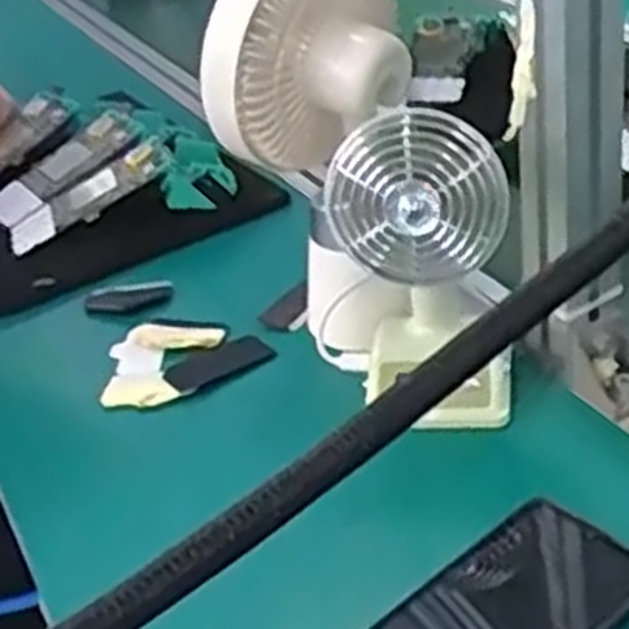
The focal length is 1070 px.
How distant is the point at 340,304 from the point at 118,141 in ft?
1.101

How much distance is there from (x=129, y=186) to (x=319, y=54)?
11.02 inches

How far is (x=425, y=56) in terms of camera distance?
1.128 metres

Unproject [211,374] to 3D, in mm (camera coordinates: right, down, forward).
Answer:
(-64, 37, 687)

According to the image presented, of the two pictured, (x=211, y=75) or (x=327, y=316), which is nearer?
(x=211, y=75)

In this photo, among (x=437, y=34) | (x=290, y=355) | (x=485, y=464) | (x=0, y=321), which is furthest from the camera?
(x=437, y=34)

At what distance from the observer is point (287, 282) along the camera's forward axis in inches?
29.34

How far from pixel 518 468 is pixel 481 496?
26mm

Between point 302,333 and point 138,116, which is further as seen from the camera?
point 138,116

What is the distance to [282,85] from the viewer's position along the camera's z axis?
60.5 centimetres

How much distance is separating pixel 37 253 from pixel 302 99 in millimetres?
309

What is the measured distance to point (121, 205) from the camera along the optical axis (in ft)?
2.796

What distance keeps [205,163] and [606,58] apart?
411 mm

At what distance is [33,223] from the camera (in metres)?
0.868

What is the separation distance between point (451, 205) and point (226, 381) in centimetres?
21.2

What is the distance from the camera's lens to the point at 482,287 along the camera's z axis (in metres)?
0.714

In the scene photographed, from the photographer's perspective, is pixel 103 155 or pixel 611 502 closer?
pixel 611 502

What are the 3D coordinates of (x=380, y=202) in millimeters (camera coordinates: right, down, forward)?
(34, -58, 552)

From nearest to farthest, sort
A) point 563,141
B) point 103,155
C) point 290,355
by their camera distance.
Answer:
point 563,141 < point 290,355 < point 103,155

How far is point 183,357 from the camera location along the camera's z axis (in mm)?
708

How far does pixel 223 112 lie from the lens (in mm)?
603

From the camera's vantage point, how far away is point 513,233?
0.601 m

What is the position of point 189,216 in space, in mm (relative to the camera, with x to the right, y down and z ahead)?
(-100, -79, 870)
